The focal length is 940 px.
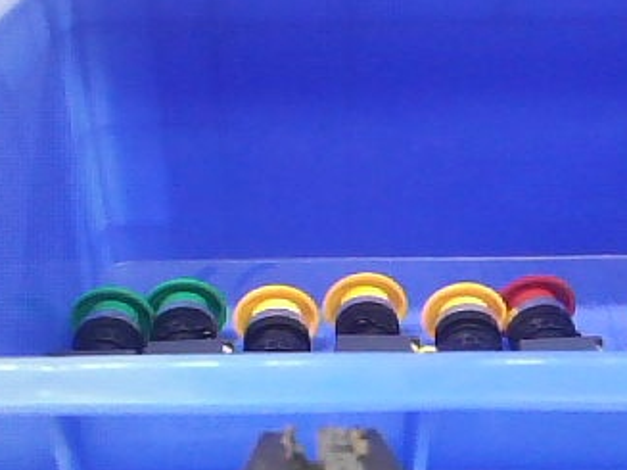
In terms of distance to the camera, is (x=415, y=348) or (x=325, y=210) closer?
(x=415, y=348)

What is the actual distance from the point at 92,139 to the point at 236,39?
0.281 feet

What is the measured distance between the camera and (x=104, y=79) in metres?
0.455

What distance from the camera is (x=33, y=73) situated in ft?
1.291

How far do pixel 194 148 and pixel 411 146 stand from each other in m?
0.109

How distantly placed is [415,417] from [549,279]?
10.89 inches

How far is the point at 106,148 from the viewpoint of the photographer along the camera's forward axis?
46.9 cm

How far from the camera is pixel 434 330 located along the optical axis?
419 millimetres

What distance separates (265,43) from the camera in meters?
0.450

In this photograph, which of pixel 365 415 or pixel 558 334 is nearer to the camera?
pixel 365 415

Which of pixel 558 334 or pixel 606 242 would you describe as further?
pixel 606 242

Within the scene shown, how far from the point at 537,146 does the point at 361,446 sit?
37.5 centimetres

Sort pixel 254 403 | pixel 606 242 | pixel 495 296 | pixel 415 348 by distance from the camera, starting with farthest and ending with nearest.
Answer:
pixel 606 242 → pixel 495 296 → pixel 415 348 → pixel 254 403

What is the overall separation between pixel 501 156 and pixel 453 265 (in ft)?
0.212

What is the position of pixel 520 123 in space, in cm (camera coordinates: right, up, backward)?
(10.2, 5.5, -46.9)

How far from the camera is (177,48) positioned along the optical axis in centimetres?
45.1

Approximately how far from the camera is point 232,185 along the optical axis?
485 mm

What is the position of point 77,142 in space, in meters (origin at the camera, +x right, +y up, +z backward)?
(-0.113, 0.044, -0.453)

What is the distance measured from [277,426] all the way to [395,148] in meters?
0.319

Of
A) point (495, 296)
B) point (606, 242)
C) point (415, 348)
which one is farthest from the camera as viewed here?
point (606, 242)

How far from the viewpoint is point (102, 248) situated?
0.485 m

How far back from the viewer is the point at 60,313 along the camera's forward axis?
1.365ft

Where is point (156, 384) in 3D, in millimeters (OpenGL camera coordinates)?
(-28, -26, -165)
